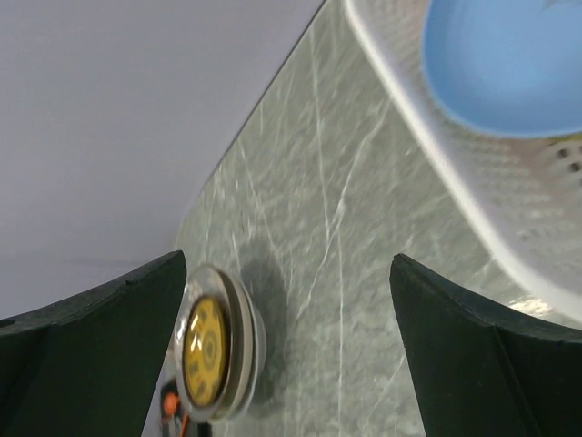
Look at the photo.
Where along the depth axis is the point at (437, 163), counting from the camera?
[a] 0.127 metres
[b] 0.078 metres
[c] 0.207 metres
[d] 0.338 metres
c
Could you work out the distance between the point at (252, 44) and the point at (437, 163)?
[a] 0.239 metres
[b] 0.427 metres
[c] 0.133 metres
b
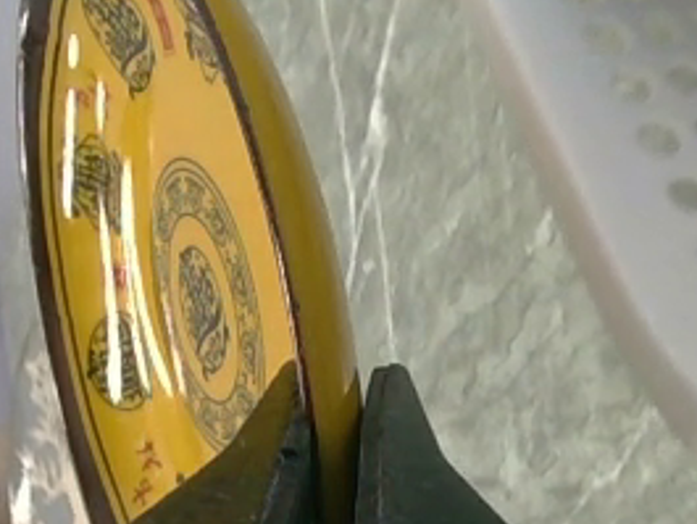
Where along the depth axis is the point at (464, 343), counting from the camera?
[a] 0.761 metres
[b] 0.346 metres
b
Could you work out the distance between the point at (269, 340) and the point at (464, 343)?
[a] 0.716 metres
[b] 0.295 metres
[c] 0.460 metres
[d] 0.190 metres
d
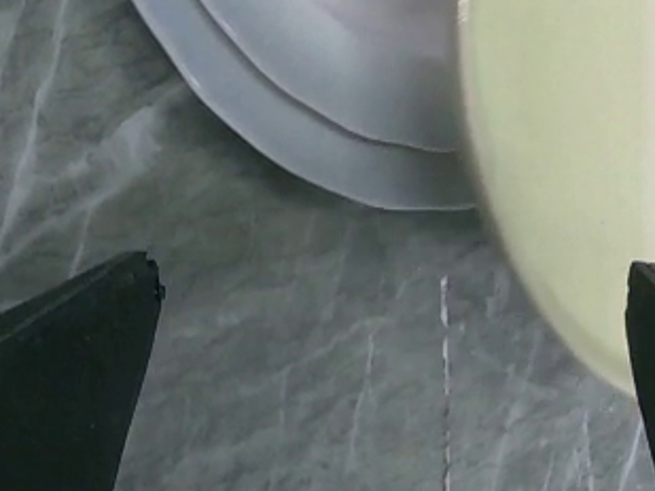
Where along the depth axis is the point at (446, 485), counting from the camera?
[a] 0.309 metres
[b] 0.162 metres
a
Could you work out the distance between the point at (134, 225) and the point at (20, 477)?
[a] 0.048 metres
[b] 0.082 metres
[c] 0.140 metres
c
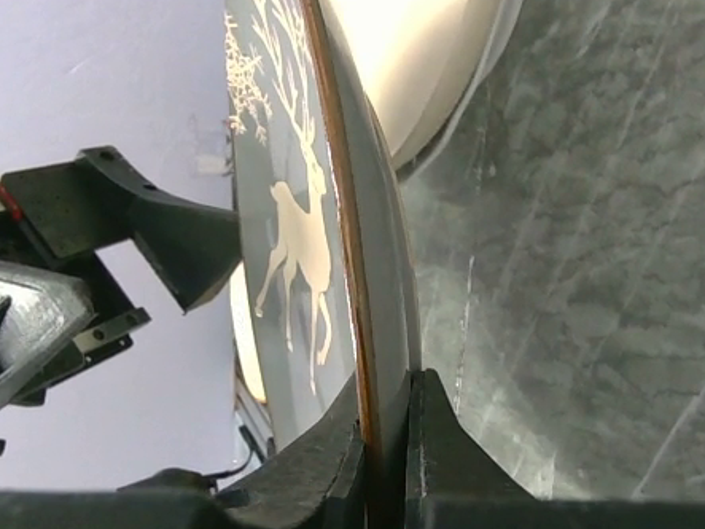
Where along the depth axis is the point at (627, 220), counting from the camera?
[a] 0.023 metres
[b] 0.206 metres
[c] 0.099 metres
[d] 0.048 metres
b
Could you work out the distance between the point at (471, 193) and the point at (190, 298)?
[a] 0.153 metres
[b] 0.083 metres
a
